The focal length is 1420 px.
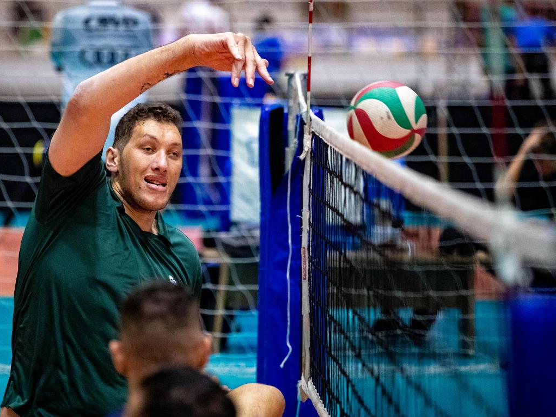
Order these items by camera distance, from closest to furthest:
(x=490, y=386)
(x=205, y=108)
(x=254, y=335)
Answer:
(x=490, y=386), (x=254, y=335), (x=205, y=108)

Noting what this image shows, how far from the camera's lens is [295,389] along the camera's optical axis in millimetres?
6228

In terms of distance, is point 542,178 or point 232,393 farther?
point 542,178

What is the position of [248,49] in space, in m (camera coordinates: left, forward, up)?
(0.09, 4.37, 0.49)

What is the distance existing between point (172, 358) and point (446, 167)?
14305mm

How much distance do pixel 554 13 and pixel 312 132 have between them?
1343 cm

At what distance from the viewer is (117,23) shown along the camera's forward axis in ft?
42.2

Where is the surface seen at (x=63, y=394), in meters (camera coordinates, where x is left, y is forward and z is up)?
(0.64, 4.23, -0.55)

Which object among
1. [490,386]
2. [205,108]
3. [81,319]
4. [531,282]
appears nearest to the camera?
[81,319]

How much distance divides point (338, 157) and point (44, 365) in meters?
1.26

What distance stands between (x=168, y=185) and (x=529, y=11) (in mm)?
13926

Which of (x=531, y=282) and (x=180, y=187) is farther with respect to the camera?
(x=180, y=187)

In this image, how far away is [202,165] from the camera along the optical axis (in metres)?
17.6

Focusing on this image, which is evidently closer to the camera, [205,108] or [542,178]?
[542,178]

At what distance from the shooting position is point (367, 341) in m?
4.52

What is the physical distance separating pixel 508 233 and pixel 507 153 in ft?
47.6

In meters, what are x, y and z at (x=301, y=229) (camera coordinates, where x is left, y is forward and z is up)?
(-0.10, 6.31, -0.09)

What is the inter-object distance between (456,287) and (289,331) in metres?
2.39

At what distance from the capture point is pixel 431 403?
348cm

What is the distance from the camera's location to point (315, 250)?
218 inches

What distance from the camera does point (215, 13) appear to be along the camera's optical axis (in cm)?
1488

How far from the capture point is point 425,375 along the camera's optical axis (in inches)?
223

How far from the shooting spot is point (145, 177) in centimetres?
471
